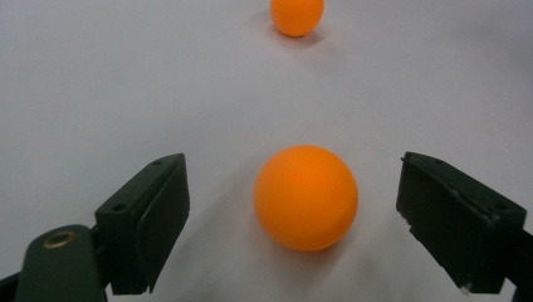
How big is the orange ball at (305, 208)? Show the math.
Real size ≈ 3.6 cm
Edge pixels: (305, 146), (305, 249)
Size in the image = 249 − 146 = 103 px
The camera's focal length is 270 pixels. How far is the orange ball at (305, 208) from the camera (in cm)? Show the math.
Distance from the camera = focal length × real size / size in the image = 270 × 3.6 / 103 = 9.4 cm
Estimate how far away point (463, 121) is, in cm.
17.4
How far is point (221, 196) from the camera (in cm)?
12.3
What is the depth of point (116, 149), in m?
0.132
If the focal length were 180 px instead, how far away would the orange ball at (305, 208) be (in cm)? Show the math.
Distance from the camera = focal length × real size / size in the image = 180 × 3.6 / 103 = 6.3 cm
